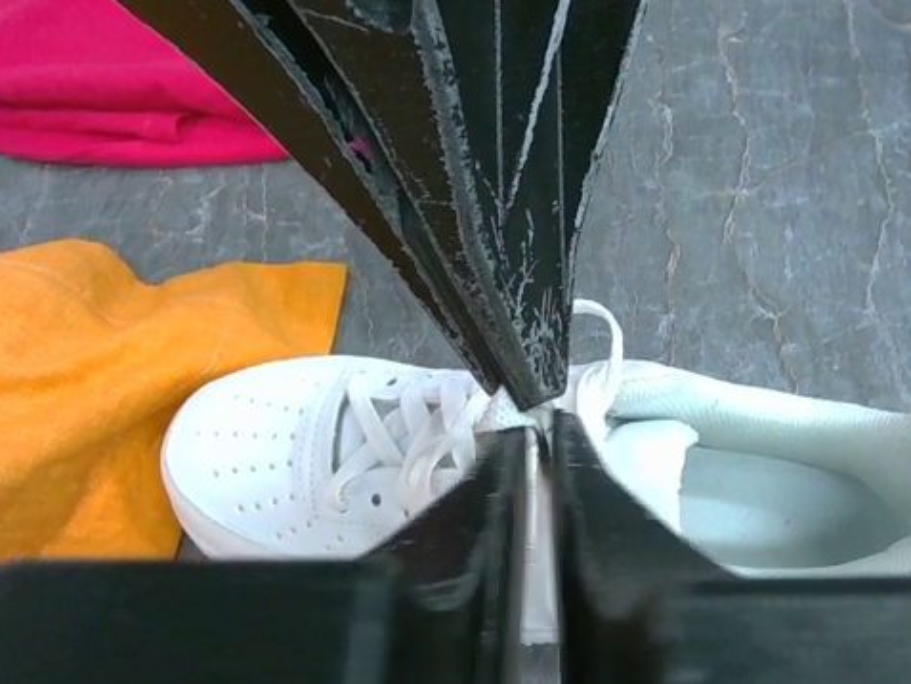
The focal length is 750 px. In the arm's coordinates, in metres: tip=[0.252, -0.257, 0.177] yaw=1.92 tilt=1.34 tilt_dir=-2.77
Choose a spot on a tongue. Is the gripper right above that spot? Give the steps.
Tongue: pixel (644, 451)
Where the gripper would land: (539, 432)
Error right in the picture ~ 0.024 m
Error up in the picture ~ 0.015 m (measured parallel to the ground, though from here the point appears below the landing spot)
Picture right, in the arm's axes = (cos(yaw), sin(yaw)) = (cos(1.92), sin(1.92)) = (-0.342, 0.940)
Picture up, in the arm's axes = (-sin(yaw), cos(yaw)) = (-0.940, -0.342)
Move = error right * picture right + error up * picture up = 0.024 * (-0.342, 0.940) + 0.015 * (-0.940, -0.342) = (-0.022, 0.017) m
Target = tip + move = (0.252, -0.257) + (-0.022, 0.017) = (0.230, -0.240) m
Length of the move = sqrt((-0.022)**2 + 0.017**2) = 0.028 m
Lined up (within 0.02 m)? 0.028 >= 0.02, so no
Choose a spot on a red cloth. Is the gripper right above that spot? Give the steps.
Red cloth: pixel (46, 73)
Where the gripper would land: (539, 432)
Error right in the picture ~ -0.270 m
Error up in the picture ~ 0.244 m
Picture right, in the arm's axes = (cos(yaw), sin(yaw)) = (cos(1.92), sin(1.92)) = (-0.342, 0.940)
Picture up, in the arm's axes = (-sin(yaw), cos(yaw)) = (-0.940, -0.342)
Move = error right * picture right + error up * picture up = -0.270 * (-0.342, 0.940) + 0.244 * (-0.940, -0.342) = (-0.137, -0.337) m
Target = tip + move = (0.252, -0.257) + (-0.137, -0.337) = (0.115, -0.594) m
Length of the move = sqrt((-0.137)**2 + (-0.337)**2) = 0.364 m
Lined up (within 0.02 m)? 0.364 >= 0.02, so no
